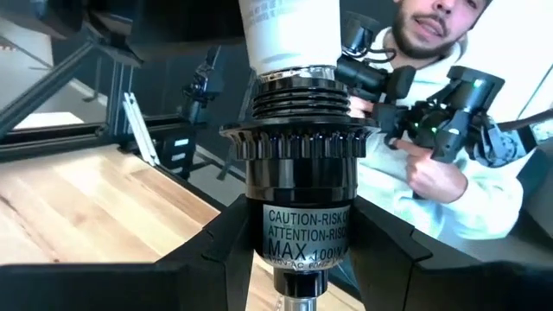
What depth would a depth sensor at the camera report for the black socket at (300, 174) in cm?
8.1 cm
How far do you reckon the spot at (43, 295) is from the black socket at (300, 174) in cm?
6.0 cm
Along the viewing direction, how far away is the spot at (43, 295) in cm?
3.5 cm
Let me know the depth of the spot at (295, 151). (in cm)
8.0 cm
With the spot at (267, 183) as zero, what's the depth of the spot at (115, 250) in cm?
29.0 cm
